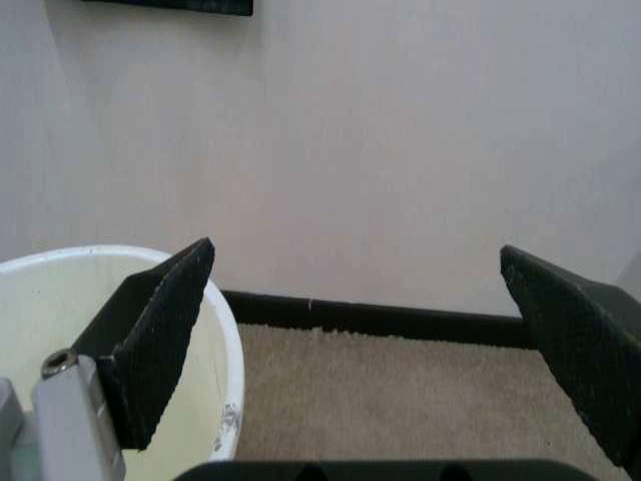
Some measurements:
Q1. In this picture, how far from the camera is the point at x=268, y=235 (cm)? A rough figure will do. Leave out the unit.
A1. 57

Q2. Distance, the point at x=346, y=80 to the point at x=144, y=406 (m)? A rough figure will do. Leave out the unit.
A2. 0.45

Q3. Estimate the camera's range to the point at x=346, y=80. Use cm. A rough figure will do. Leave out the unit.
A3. 47

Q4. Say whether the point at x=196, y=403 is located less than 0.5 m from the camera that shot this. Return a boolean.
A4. True

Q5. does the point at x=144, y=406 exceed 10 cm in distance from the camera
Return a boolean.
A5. False

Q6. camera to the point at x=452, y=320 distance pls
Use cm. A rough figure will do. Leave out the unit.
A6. 61

